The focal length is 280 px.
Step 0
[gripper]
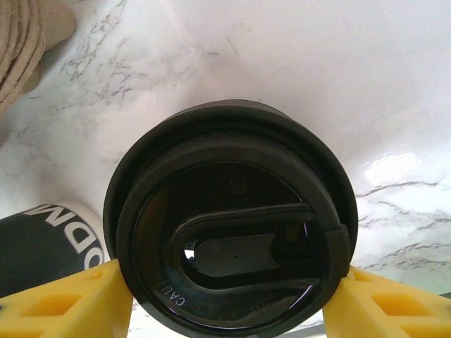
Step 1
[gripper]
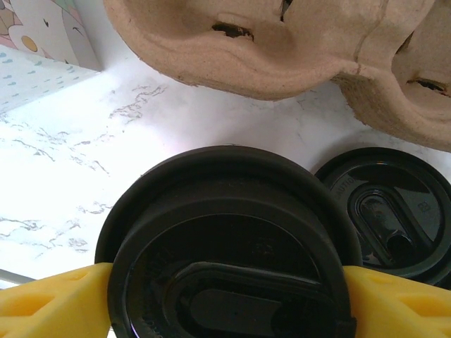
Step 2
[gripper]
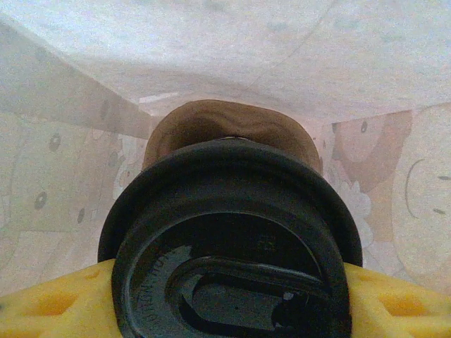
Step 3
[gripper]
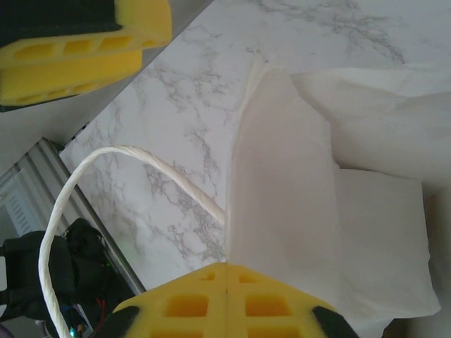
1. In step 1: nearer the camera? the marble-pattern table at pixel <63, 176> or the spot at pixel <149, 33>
The spot at pixel <149, 33>.
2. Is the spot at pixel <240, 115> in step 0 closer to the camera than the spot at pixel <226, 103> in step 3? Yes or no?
Yes.
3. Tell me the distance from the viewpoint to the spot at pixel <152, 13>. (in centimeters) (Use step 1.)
Around 11.6 cm.
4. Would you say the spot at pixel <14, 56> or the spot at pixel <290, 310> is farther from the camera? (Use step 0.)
The spot at pixel <14, 56>.
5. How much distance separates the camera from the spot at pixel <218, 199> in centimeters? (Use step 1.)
Around 7.2 cm.
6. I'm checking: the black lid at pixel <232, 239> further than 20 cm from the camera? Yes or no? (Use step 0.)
No.
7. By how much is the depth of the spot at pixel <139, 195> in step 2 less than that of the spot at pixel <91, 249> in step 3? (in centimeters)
30.8 cm.
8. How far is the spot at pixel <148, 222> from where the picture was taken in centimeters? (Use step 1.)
Around 7.4 cm.
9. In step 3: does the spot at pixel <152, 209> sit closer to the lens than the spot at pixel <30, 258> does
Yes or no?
No.
